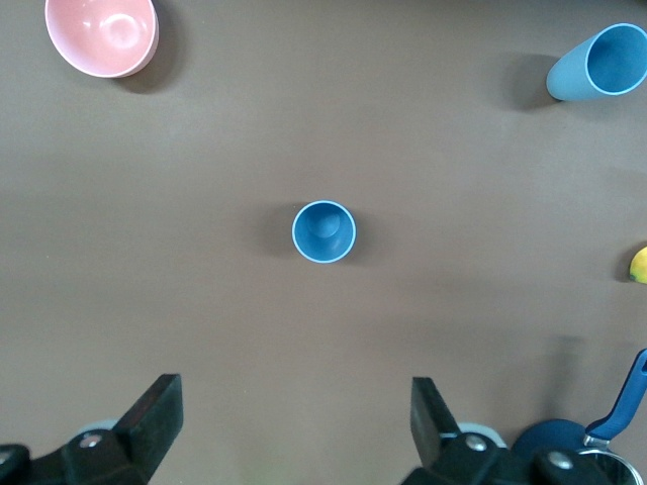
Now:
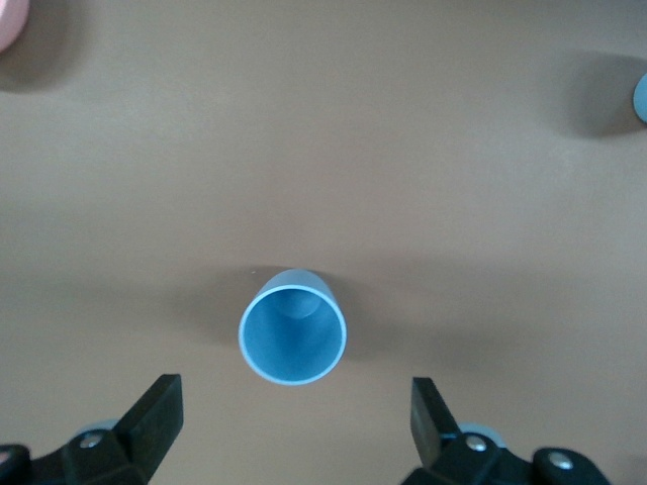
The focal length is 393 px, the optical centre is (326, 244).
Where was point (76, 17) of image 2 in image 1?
[181, 45]
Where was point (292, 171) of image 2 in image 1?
[319, 138]
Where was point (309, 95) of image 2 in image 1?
[329, 88]
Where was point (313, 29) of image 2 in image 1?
[331, 45]
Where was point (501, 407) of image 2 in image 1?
[466, 301]
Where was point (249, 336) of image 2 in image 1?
[296, 236]
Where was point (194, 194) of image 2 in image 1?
[255, 155]
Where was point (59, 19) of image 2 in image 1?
[171, 47]
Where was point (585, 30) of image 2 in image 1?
[511, 38]
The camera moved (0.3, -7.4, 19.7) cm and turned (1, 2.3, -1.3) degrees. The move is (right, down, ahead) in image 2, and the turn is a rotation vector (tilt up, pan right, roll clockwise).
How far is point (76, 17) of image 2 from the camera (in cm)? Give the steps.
Match in image 1: (181, 45)
Lens distortion: small
Corrected for the turn = (181, 45) rotated by (-1, -2.3, 1.3) degrees = (169, 47)
Parallax in x = 169 - 76 = 93 px
Pixels from centre = 169 - 326 = -157 px
Depth = (focal length * move right - pixels from centre * move ahead) / parallax = (393 * 0.3 - (-157) * 19.7) / 93 = (117.9 - (-3092.9)) / 93 = 3210.8 / 93 = 34.5 cm
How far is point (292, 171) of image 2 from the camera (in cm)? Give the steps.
Match in image 1: (319, 138)
Lens distortion: small
Corrected for the turn = (319, 138) rotated by (-1, -2.3, 1.3) degrees = (306, 145)
Parallax in y = 145 - 171 = -26 px
Pixels from centre = 145 - 244 = -99 px
Depth = (focal length * move down - pixels from centre * move ahead) / parallax = (393 * (-7.4) - (-99) * 19.7) / (-26) = (-2908.2 - (-1950.3)) / (-26) = -957.9 / (-26) = 36.8 cm
